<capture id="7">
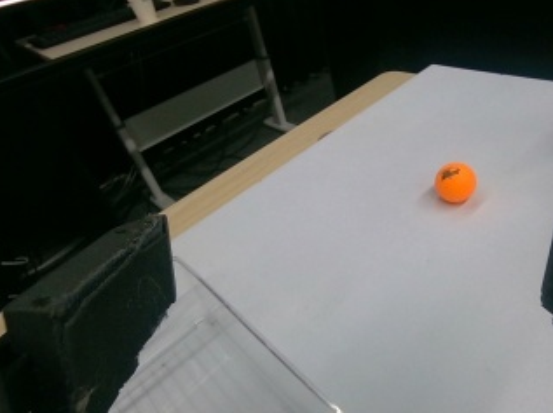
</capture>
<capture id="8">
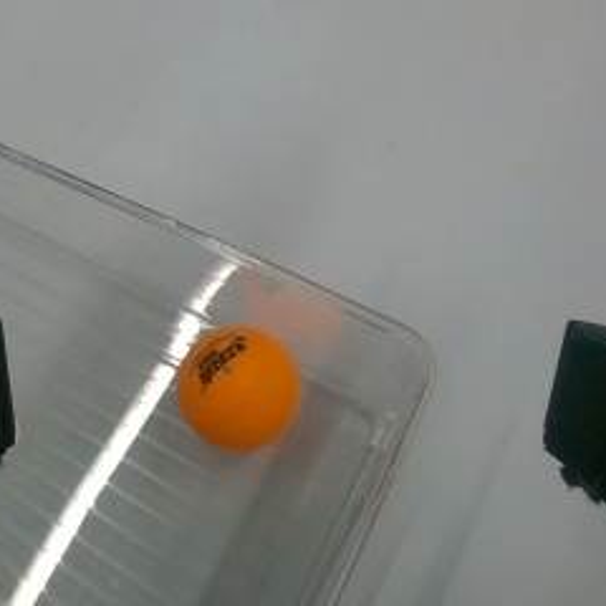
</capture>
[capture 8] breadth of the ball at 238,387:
1.6 inches
